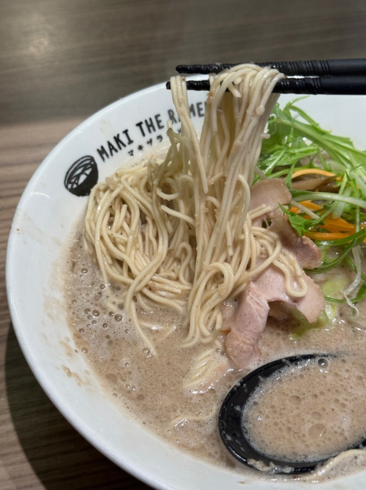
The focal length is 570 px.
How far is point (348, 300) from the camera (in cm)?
26.5
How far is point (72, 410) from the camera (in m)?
0.21
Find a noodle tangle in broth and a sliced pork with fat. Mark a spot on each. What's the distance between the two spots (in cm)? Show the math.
Noodle tangle in broth: at (194, 214), depth ≈ 25.8 cm
Sliced pork with fat: at (272, 279), depth ≈ 25.5 cm
Difference across the image ≈ 4.6 cm
Depth difference = 25.8 - 25.5 = 0.3 cm
Total distance = sqrt(difference across the image^2 + depth difference^2) = sqrt(4.6^2 + 0.3^2) = 4.6 cm
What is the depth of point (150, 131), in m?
0.31
